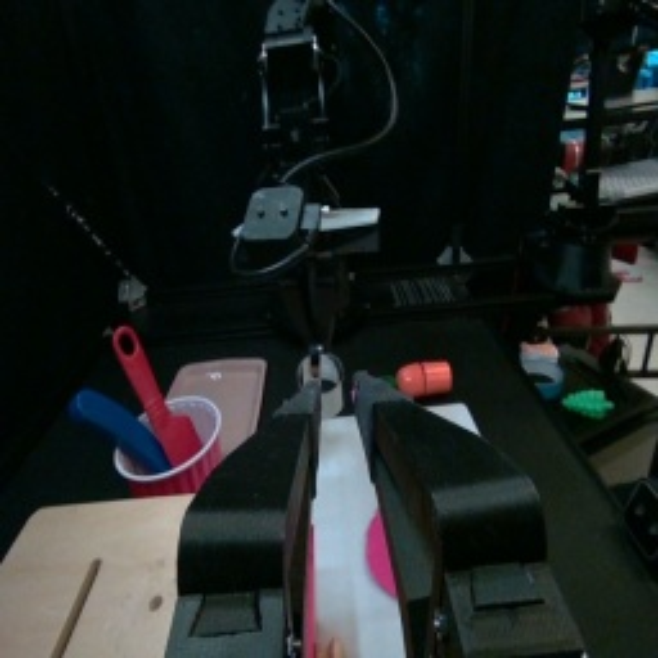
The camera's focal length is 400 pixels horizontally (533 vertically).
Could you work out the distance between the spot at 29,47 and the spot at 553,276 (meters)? about 0.958 m
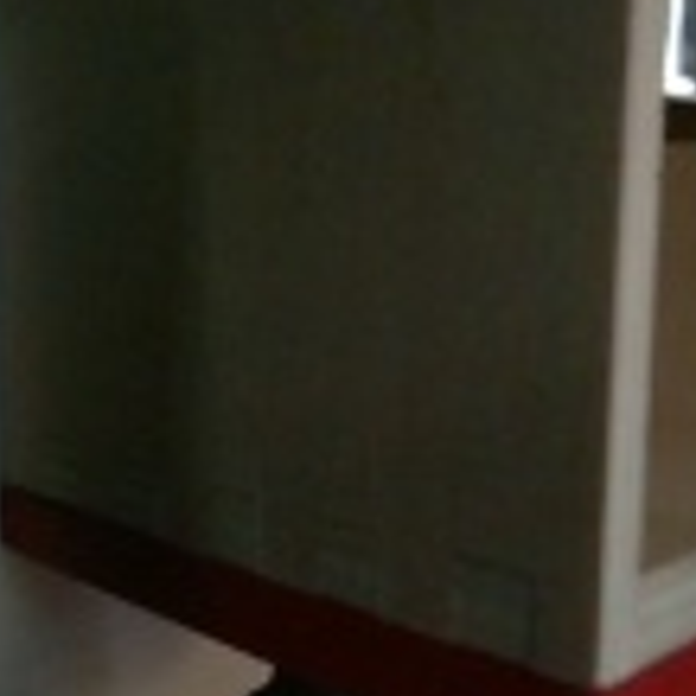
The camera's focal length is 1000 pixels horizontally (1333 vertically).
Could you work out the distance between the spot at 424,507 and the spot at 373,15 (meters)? about 0.028 m
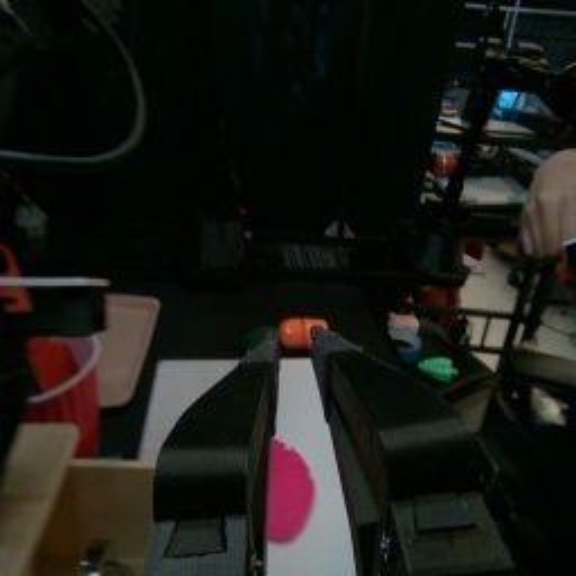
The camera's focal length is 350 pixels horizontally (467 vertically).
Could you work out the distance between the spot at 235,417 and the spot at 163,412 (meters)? about 0.362 m
